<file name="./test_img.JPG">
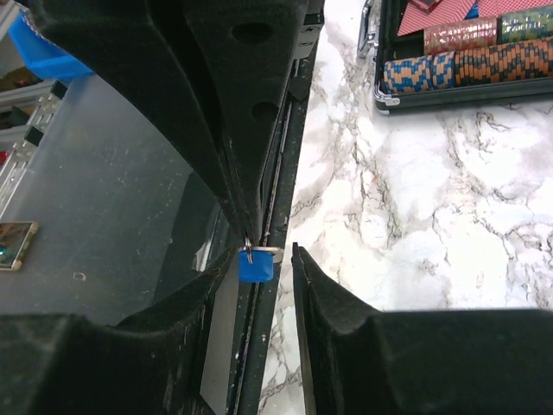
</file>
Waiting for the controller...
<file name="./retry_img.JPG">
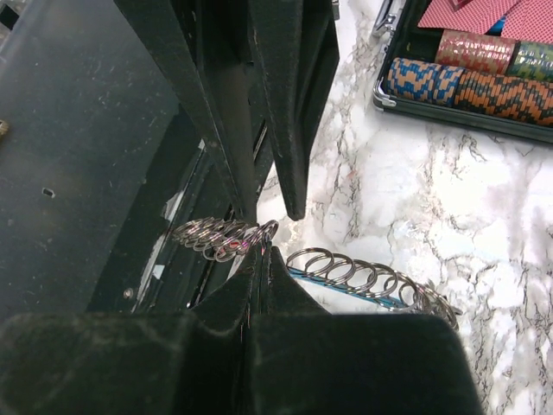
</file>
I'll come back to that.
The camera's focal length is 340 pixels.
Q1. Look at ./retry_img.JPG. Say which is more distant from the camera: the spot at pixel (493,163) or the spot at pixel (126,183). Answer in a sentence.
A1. I think the spot at pixel (126,183).

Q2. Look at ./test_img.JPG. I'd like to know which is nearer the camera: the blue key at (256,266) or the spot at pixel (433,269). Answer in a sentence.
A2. I'd say the blue key at (256,266).

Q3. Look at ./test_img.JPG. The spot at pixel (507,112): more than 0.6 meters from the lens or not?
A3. nope

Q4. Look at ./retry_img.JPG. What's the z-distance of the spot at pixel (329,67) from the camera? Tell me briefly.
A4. Estimated at 0.147 meters.

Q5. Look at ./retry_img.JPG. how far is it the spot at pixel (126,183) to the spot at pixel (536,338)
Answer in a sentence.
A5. It's about 0.468 meters.

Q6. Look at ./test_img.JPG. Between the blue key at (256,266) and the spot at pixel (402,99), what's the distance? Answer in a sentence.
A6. They're about 0.274 meters apart.

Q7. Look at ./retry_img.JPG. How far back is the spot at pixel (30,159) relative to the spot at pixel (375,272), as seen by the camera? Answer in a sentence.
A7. That's about 0.149 meters.

